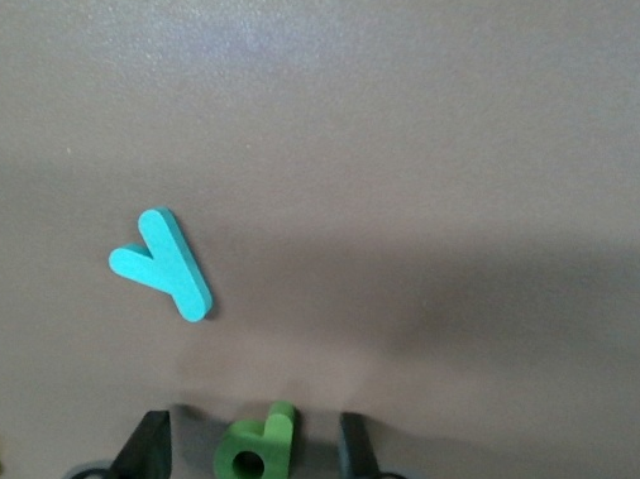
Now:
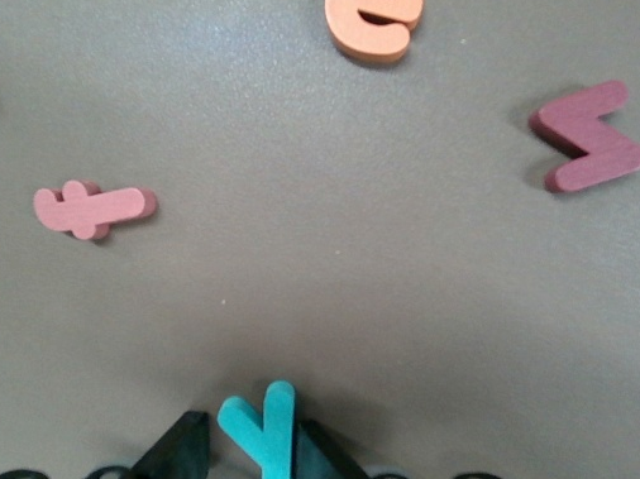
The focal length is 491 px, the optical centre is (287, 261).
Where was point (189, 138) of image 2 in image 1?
out of view
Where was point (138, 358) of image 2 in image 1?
[21, 236]
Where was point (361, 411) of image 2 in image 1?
[232, 213]
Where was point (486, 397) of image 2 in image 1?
[347, 154]
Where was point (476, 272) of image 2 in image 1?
[288, 24]
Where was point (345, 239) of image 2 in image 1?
[152, 42]
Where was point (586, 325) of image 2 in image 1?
[420, 36]
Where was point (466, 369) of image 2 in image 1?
[316, 132]
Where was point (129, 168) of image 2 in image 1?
out of view
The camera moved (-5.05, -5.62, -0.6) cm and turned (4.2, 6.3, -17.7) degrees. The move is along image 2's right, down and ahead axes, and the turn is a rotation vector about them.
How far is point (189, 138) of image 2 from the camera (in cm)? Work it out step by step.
Same point in image 1: out of view, so can't triangulate
Depth ≈ 14.4 cm
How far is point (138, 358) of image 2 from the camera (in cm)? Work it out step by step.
Same point in image 1: (21, 236)
Lens distortion: small
With the camera's turn undone = (21, 236) rotated by (-4.2, -6.3, 17.7) degrees = (-34, 178)
Shift in y = 178 - 358 = -180 px
Pixels from centre = 178 - 261 = -83 px
Depth = (focal length * move down - pixels from centre * move ahead) / shift = (491 * (-5.62) - (-83) * (-0.6)) / (-180) = (-2759.42 - 49.8) / (-180) = -2809.22 / (-180) = 15.6 cm
